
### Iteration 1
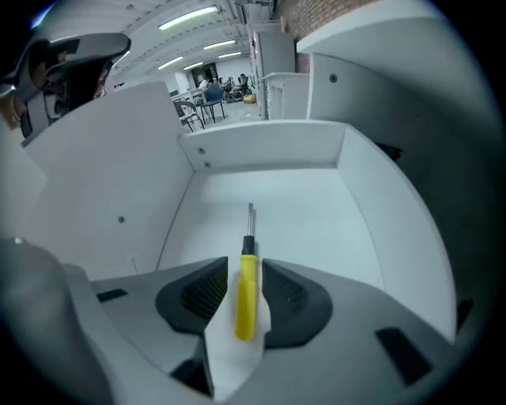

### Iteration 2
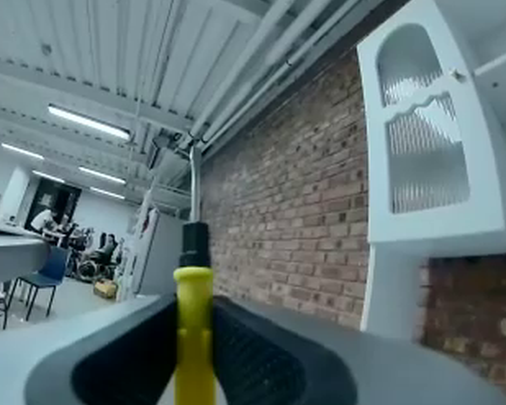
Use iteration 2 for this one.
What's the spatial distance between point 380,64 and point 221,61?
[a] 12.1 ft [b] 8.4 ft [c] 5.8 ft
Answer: c
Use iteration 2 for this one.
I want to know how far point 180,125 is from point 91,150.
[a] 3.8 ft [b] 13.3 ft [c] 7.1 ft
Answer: c
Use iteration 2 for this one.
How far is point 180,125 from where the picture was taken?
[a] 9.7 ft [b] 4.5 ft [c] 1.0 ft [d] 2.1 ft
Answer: a
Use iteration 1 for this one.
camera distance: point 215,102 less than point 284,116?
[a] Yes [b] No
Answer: b
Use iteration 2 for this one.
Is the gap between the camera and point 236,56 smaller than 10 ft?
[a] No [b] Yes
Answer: b
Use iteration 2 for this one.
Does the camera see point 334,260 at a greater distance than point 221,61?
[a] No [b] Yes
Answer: a
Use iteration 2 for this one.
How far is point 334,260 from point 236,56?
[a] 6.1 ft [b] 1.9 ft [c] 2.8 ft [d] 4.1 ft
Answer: a
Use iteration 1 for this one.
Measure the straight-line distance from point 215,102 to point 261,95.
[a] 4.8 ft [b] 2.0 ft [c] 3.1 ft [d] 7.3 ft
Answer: c
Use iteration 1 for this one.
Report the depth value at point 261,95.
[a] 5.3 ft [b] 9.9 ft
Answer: a
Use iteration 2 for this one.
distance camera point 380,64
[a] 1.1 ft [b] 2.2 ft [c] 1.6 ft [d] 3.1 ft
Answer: b
